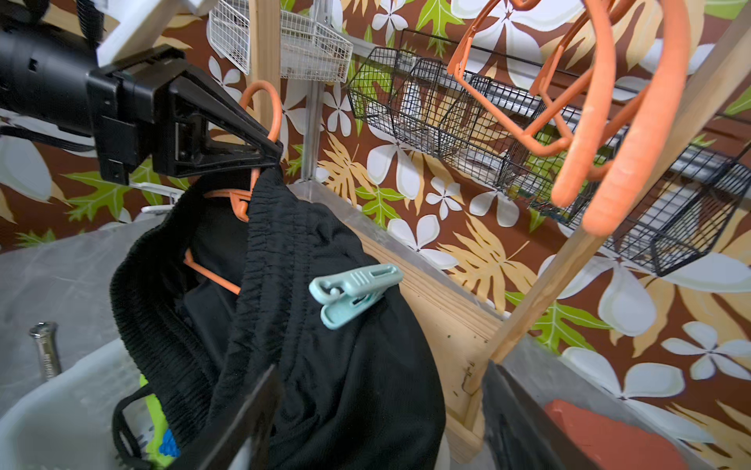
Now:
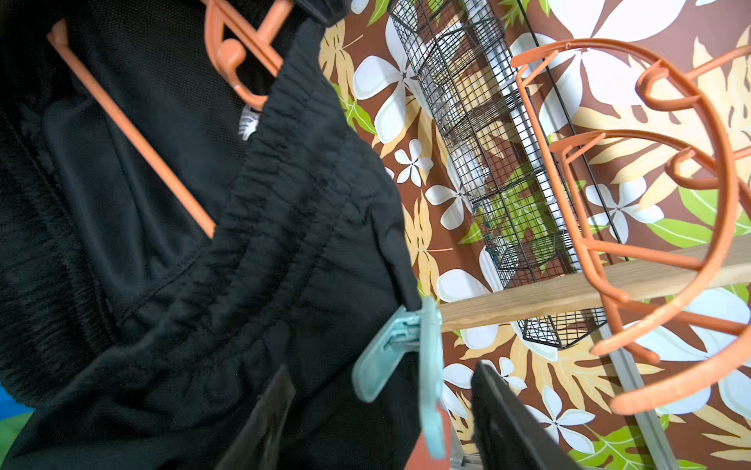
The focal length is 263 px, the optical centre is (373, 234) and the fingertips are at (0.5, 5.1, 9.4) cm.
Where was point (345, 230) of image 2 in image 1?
[315, 251]
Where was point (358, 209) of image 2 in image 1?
[315, 235]
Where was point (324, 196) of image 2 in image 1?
[295, 239]
